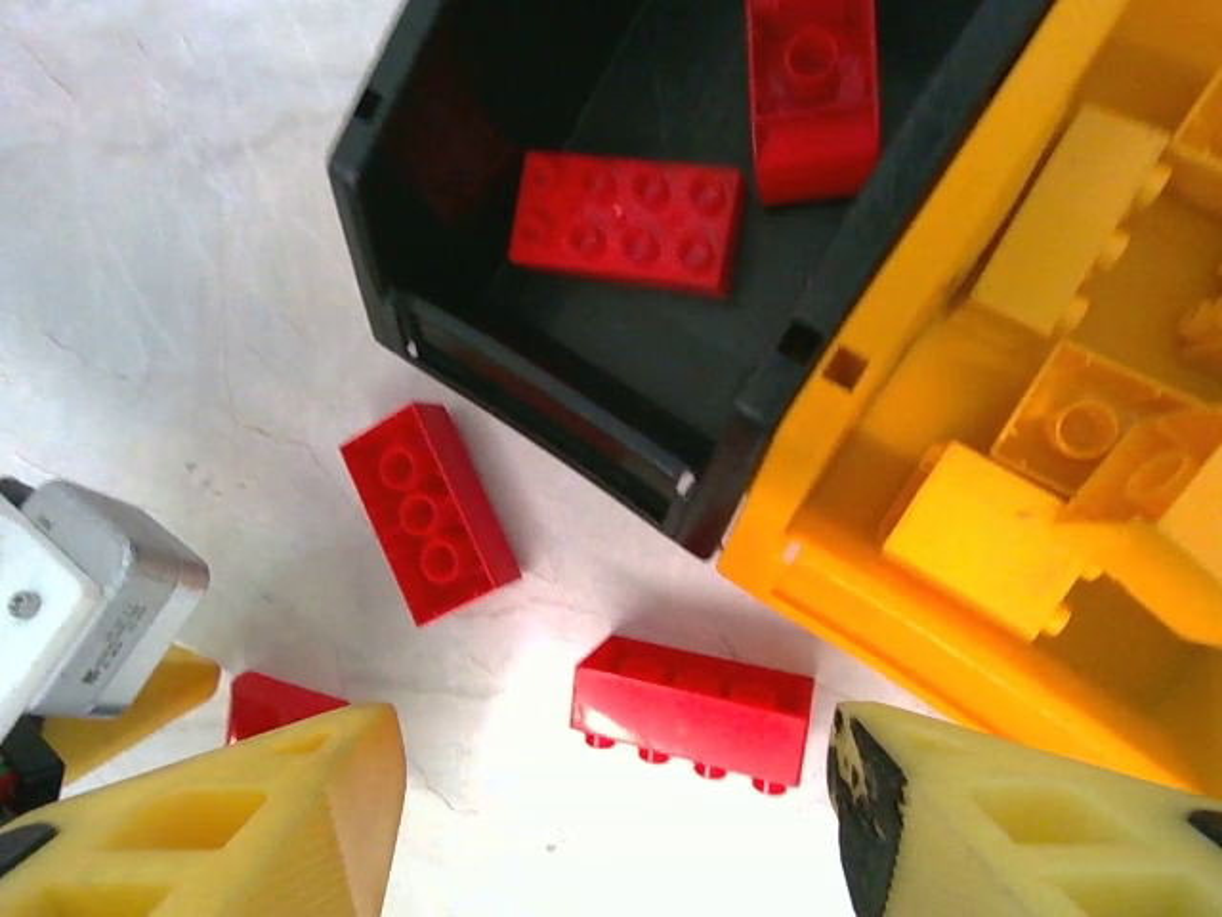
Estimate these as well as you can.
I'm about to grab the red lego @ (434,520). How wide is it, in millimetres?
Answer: It measures about 37 mm.
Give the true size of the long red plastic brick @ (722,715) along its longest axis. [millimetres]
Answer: It measures roughly 62 mm.
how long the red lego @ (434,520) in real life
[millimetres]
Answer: I'd put the red lego @ (434,520) at 62 mm.
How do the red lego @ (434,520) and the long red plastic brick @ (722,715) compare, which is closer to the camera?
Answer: The closer one is the long red plastic brick.
